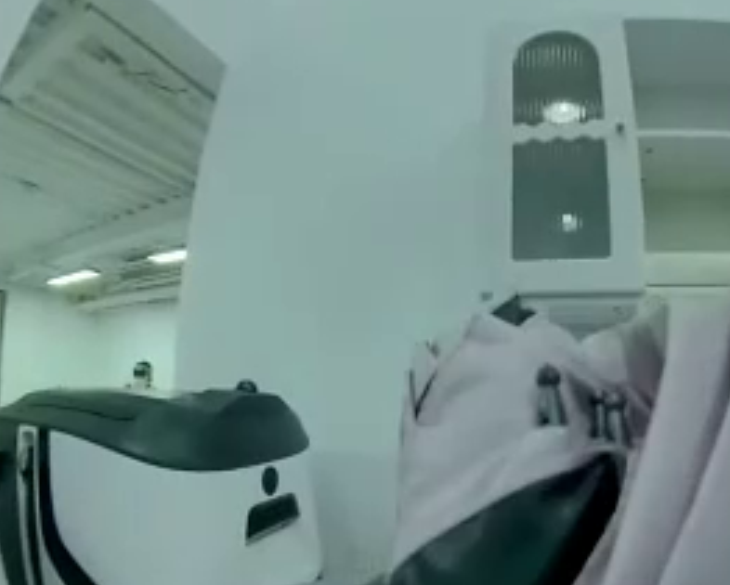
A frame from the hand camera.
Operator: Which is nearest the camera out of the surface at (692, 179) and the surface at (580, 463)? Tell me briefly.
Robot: The surface at (580, 463), it seems.
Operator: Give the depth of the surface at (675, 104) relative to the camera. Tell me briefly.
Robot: 82.4 cm from the camera.
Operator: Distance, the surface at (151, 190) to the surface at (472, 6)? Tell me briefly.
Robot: Estimated: 259.5 cm.
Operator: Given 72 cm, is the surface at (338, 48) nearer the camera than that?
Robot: No
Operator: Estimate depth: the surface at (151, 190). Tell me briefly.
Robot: The camera is 305.2 cm from the surface at (151, 190).
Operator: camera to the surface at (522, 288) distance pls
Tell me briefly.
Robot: That's 68.6 cm.
